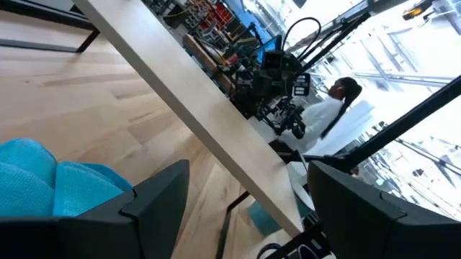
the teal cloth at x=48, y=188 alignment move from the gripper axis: left 17 centimetres, down 6 centimetres
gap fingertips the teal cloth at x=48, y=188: 19 centimetres
